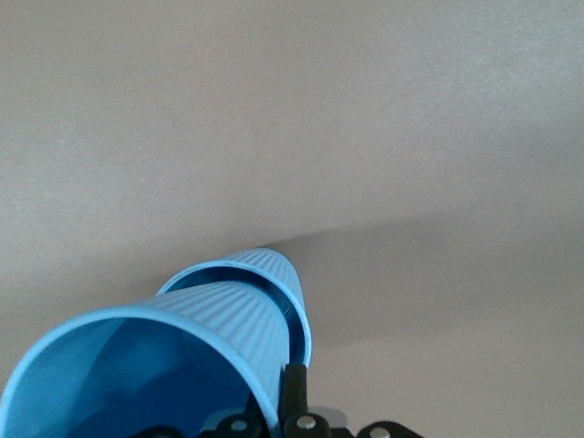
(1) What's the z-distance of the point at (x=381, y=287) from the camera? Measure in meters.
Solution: The depth of the point at (x=381, y=287) is 0.310 m.
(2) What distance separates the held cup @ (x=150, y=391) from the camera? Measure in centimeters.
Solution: Looking through the camera, the held cup @ (x=150, y=391) is about 18.3 cm away.
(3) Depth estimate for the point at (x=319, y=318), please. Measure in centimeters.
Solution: The estimated depth of the point at (x=319, y=318) from the camera is 31.8 cm.
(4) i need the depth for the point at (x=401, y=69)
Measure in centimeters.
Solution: From the lens, the point at (x=401, y=69) is about 28.9 cm away.
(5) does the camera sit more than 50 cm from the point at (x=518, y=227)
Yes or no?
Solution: No
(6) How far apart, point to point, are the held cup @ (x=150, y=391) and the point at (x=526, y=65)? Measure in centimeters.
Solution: Going straight from the held cup @ (x=150, y=391) to the point at (x=526, y=65) covers 28.8 cm.
